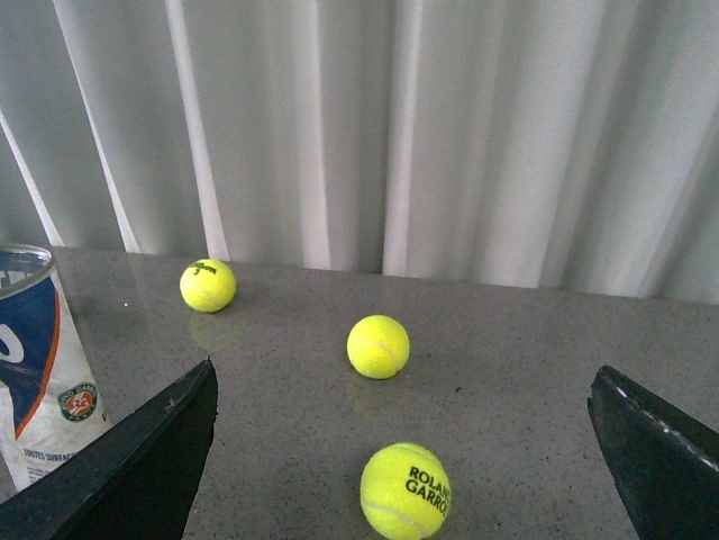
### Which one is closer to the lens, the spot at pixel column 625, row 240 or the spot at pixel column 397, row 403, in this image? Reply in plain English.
Going with the spot at pixel column 397, row 403.

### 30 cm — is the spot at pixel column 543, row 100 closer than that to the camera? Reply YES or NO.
NO

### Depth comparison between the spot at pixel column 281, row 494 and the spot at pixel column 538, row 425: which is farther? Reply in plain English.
Probably the spot at pixel column 538, row 425.

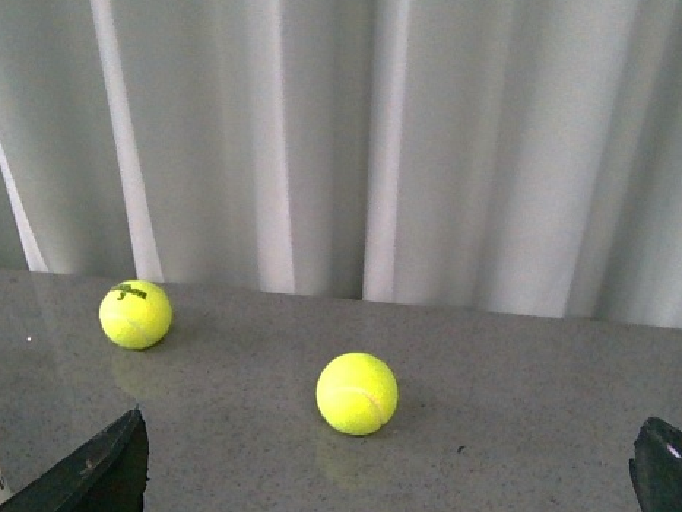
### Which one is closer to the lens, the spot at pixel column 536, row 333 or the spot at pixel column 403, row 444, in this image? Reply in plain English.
Going with the spot at pixel column 403, row 444.

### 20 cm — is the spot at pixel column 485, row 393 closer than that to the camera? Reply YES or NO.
NO

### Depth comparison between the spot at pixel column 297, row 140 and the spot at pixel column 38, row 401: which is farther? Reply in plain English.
Probably the spot at pixel column 297, row 140.

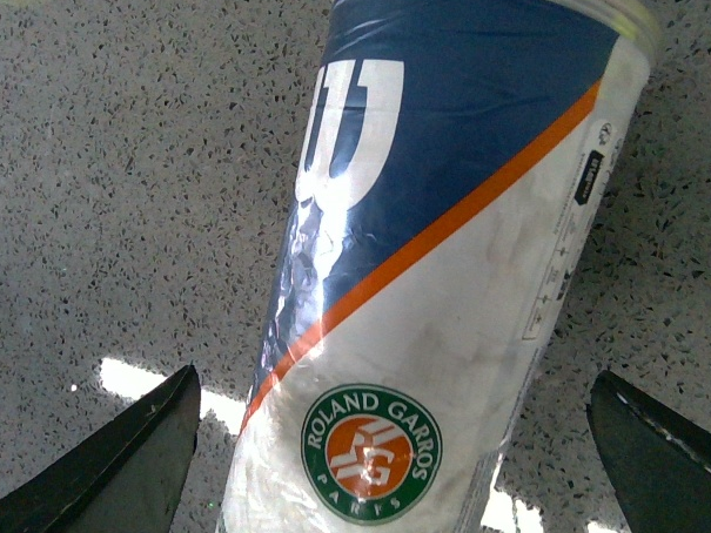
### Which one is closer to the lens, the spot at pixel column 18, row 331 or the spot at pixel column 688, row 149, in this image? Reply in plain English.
Going with the spot at pixel column 688, row 149.

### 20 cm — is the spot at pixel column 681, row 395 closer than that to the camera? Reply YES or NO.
YES

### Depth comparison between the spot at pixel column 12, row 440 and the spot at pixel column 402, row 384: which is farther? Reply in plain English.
Probably the spot at pixel column 12, row 440.

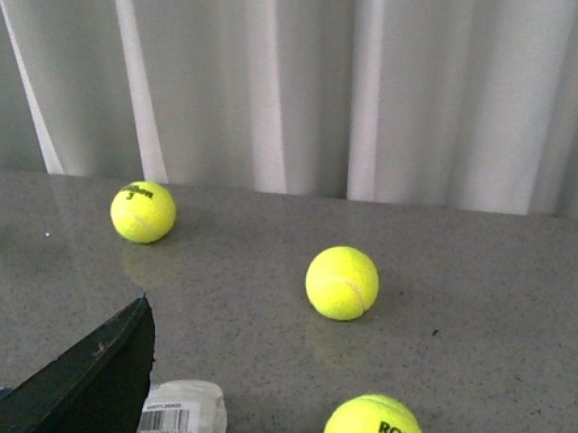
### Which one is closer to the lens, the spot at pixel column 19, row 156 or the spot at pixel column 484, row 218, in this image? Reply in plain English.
Going with the spot at pixel column 484, row 218.

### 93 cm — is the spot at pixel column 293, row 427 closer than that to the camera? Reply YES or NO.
YES

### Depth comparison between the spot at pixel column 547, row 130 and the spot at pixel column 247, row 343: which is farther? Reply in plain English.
Probably the spot at pixel column 547, row 130.

